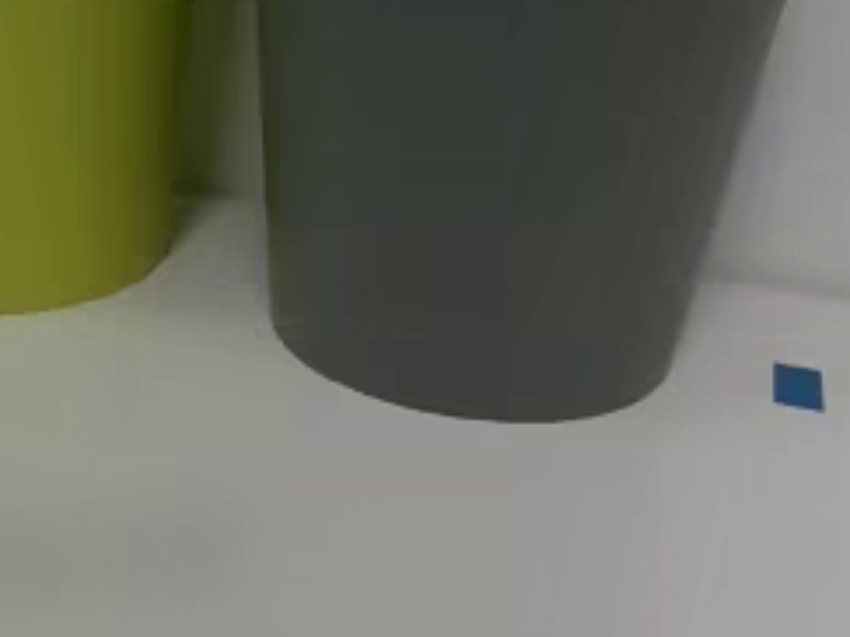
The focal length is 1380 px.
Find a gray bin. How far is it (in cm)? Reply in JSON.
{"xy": [519, 12], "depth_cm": 39.5}
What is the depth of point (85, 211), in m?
0.501
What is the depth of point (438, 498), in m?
0.427
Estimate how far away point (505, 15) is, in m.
0.396
